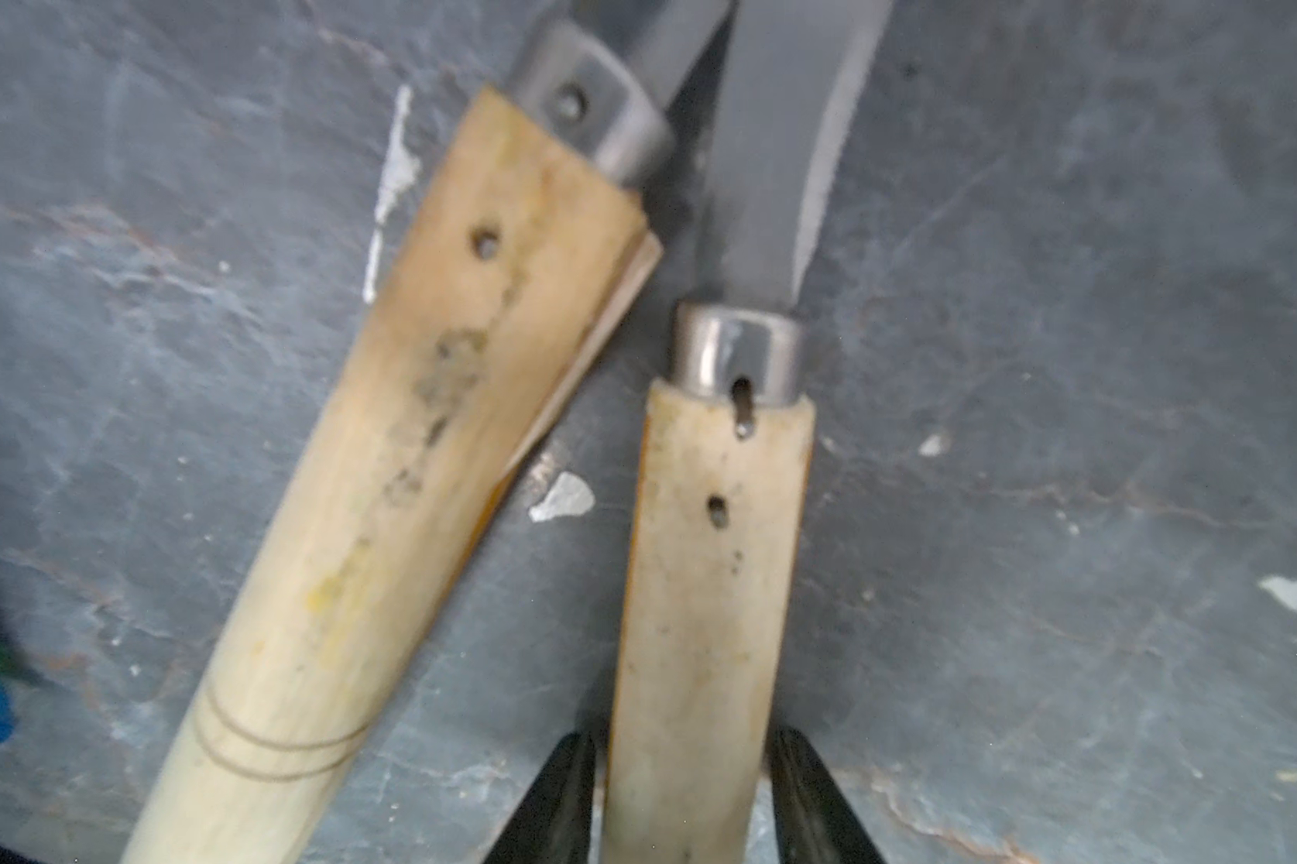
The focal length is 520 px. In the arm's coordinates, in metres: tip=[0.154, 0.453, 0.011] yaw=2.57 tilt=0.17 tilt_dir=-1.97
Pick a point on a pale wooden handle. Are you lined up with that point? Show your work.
Pale wooden handle: at (525, 256)
Going straight down, the gripper lands at: (688, 753)
Offset right in the image ~ -0.015 m
Offset up in the image ~ 0.079 m
Image right, in the arm's axes = (cos(yaw), sin(yaw)) = (cos(2.57), sin(2.57)) = (-0.841, 0.541)
Image up, in the arm's axes = (-sin(yaw), cos(yaw)) = (-0.541, -0.841)
Move = offset right * image right + offset up * image up = -0.015 * (-0.841, 0.541) + 0.079 * (-0.541, -0.841) = (-0.030, -0.075) m
Target = tip + move = (0.154, 0.453) + (-0.030, -0.075) = (0.124, 0.378) m
Length of the move = sqrt((-0.030)**2 + (-0.075)**2) = 0.081 m
Lined up (within 0.02 m)? 0.081 >= 0.02, so no
